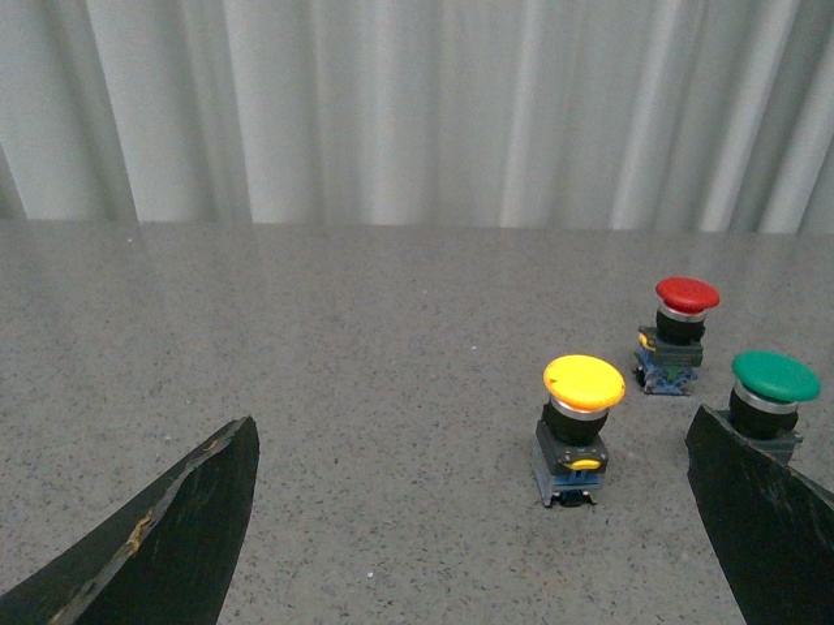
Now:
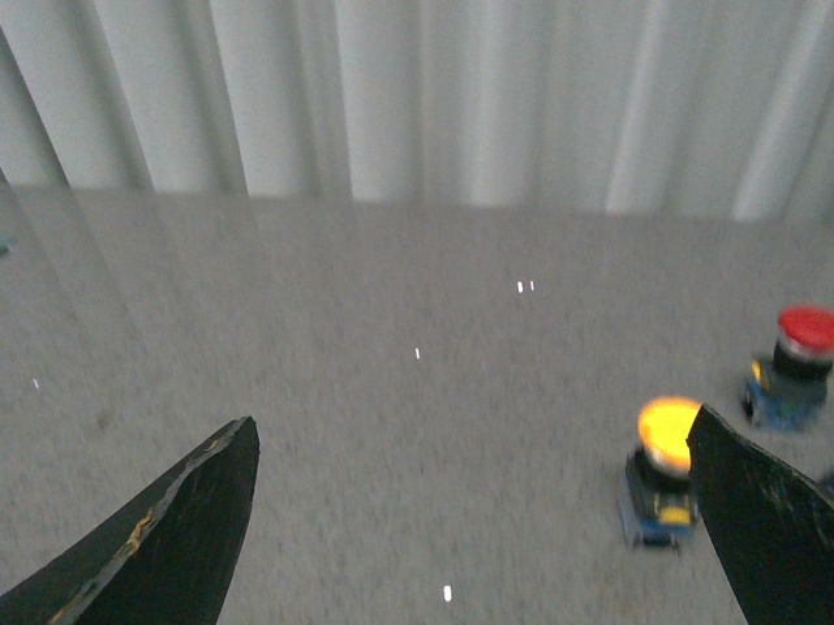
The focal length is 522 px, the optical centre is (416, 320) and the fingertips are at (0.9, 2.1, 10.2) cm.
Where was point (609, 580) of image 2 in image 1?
[530, 538]
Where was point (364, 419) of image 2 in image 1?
[272, 420]
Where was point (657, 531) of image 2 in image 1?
[571, 486]
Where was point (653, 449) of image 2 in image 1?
[560, 399]
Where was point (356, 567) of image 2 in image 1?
[269, 560]
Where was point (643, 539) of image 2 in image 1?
[558, 499]
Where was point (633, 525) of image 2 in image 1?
[548, 484]
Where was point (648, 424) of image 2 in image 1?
[553, 377]
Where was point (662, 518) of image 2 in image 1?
[574, 467]
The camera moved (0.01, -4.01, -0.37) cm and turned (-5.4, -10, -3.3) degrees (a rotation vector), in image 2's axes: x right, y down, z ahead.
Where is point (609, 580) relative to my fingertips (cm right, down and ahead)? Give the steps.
Same point in image 1: (530, 538)
Lens distortion: small
Corrected for the turn = (530, 538) rotated by (5.4, 10, 3.3) degrees = (612, 501)
Shift in y = 501 - 580 = -79 px
Pixels from centre = 501 - 320 = 181 px
Depth = (focal length * move down - pixels from centre * move ahead) / shift = (522 * (-4.01) - 181 * (-0.37)) / (-79) = (-2093.22 - (-66.97)) / (-79) = -2026.25 / (-79) = 25.6 cm
Right of the camera ≈ 9.6 cm
Down from the camera ≈ 12.9 cm
From the fingertips = (right, down, depth) - fingertips = (9.6, 12.9, 25.6) - (0.9, 2.1, 10.2) = (8.7, 10.8, 15.4) cm
Between the fingers? no
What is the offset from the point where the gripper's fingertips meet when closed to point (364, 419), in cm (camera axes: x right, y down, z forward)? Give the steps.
Same point in image 1: (272, 420)
Lens distortion: small
Corrected for the turn = (272, 420) rotated by (5.4, 10, 3.3) degrees = (364, 362)
Shift in y = 362 - 419 = -57 px
Pixels from centre = 362 - 320 = 42 px
Depth = (focal length * move down - pixels from centre * move ahead) / shift = (522 * (-4.01) - 42 * (-0.37)) / (-57) = (-2093.22 - (-15.54)) / (-57) = -2077.68 / (-57) = 36.5 cm
Right of the camera = (x - centre x) * depth / focal length = (364 - 416) * 36.5 / 522 = -3.6 cm
Down from the camera = (y - centre y) * depth / focal length = (419 - 320) * 36.5 / 522 = 6.9 cm
From the fingertips = (right, down, depth) - fingertips = (-3.6, 6.9, 36.5) - (0.9, 2.1, 10.2) = (-4.5, 4.8, 26.3) cm
Between the fingers? no
